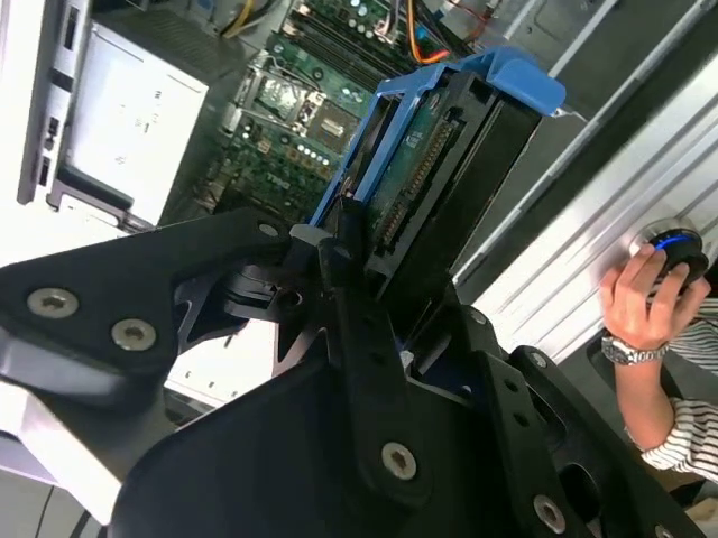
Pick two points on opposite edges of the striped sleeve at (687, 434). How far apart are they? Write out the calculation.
True span ≈ 11.5 cm
Endpoints: (679, 471), (695, 400)
Apparent span = √((695 − 679)² + (471 − 400)²) = 73 px
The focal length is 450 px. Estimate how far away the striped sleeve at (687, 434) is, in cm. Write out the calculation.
Depth = focal length × true span ÷ apparent span = 450 × 11.5 ÷ 73 = 70.9 cm
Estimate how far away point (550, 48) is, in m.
0.42
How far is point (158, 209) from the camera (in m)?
0.36
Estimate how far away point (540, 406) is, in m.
0.11
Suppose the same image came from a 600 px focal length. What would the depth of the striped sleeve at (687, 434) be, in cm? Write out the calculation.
Depth = focal length × true span ÷ apparent span = 600 × 11.5 ÷ 73 = 94.5 cm
